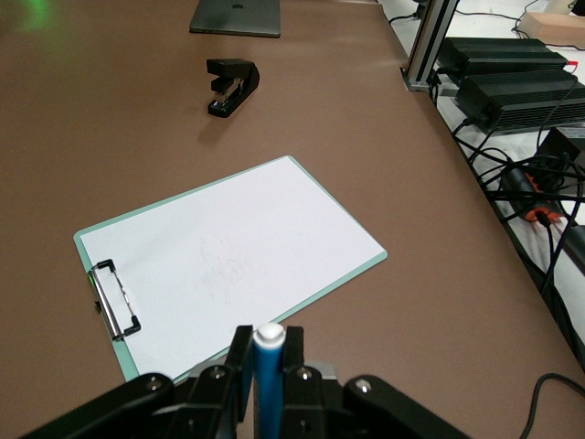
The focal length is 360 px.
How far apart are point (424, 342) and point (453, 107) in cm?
52.8

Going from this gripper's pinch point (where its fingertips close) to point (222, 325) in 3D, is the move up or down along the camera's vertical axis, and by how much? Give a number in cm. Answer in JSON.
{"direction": "down", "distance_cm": 4.4}

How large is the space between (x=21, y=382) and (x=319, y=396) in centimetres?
32.8

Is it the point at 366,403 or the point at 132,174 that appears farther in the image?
the point at 132,174

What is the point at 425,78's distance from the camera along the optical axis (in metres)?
0.747

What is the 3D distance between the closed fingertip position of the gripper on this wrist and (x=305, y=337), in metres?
0.201

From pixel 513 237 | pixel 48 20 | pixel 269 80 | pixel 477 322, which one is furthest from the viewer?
pixel 48 20

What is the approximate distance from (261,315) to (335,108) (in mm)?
431

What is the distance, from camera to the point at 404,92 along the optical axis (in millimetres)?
713

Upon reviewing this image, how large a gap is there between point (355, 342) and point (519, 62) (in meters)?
0.724

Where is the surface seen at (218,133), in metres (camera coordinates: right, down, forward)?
(-0.122, -0.141, 0.566)

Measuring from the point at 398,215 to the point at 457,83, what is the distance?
1.508 ft

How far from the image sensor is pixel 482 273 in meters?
0.428

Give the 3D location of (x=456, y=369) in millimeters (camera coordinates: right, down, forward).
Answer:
(160, 147, 348)

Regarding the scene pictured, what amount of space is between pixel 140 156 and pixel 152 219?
12.9cm

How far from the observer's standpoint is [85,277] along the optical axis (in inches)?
14.85

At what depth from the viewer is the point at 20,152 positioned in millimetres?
496

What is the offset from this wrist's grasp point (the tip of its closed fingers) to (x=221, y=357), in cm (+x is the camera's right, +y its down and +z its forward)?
(-5.9, 7.0, 17.3)

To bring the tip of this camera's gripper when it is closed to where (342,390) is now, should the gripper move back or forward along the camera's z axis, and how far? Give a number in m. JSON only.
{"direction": "back", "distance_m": 0.049}

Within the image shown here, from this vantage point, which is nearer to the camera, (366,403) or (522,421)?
(366,403)

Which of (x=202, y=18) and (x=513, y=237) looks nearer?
(x=513, y=237)

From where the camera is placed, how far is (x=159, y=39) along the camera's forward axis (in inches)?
30.45

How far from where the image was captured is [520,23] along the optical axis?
1036mm

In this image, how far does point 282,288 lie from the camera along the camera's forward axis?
38.8 centimetres

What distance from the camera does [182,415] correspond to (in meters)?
0.092

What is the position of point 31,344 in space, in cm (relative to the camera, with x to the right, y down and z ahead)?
(-24.5, 11.5, 32.6)

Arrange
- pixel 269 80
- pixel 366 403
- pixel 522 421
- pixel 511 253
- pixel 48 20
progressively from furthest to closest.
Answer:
1. pixel 48 20
2. pixel 269 80
3. pixel 511 253
4. pixel 522 421
5. pixel 366 403
